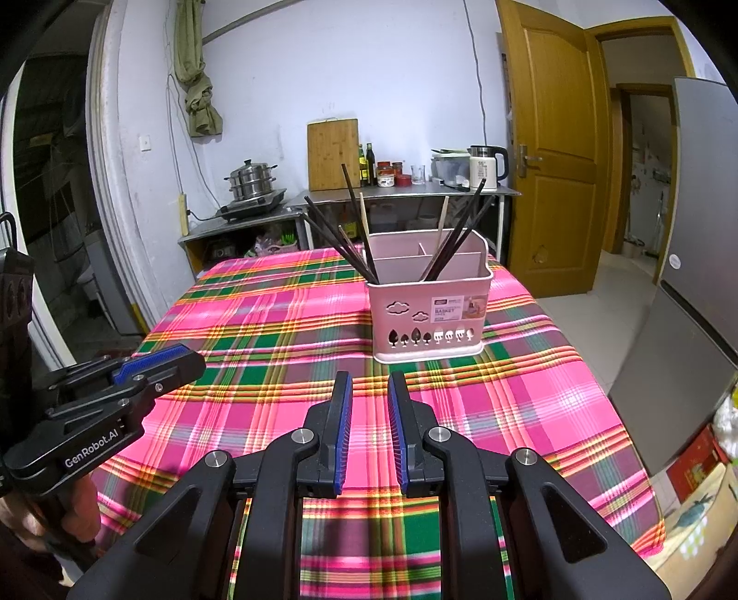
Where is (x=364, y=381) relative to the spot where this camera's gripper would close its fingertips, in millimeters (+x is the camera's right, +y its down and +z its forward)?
(-5, 49, 209)

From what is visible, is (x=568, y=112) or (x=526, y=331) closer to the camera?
(x=526, y=331)

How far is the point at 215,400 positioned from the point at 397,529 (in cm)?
27.4

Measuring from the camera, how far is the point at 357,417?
11.58 inches

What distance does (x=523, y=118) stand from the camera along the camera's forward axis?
109.9 cm

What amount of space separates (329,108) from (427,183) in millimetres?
776

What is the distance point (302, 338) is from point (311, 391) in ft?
0.37

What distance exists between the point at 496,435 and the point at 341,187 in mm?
1634

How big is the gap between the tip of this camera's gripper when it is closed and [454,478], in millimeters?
70

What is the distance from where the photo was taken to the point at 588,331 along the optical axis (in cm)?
135.4

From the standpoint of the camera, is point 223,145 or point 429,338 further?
point 223,145

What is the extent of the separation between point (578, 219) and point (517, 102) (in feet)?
2.76

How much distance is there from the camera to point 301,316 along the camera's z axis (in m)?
0.48

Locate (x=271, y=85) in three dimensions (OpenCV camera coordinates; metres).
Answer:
(-0.600, -1.414, 1.294)

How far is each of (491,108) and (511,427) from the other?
191.8cm

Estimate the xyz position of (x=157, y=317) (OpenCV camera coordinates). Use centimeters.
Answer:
(-112.0, 3.6, 121.5)

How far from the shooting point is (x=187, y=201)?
1.34 meters

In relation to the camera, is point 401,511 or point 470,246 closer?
point 401,511

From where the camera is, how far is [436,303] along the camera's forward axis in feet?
1.04

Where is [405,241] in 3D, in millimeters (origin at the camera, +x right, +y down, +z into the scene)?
(52, -94, 378)

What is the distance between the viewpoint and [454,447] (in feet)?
0.24

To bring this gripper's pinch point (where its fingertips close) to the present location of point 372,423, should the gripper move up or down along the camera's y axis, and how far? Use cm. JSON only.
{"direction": "down", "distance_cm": 8.3}

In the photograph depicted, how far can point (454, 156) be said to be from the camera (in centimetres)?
134.9

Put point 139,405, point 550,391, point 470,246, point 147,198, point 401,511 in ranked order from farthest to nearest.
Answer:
point 147,198 → point 470,246 → point 550,391 → point 401,511 → point 139,405

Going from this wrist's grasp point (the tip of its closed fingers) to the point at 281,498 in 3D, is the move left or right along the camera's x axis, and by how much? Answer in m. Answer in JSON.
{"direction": "left", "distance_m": 0.022}

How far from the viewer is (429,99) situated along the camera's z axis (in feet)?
4.49

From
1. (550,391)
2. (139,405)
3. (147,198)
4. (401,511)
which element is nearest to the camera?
(139,405)
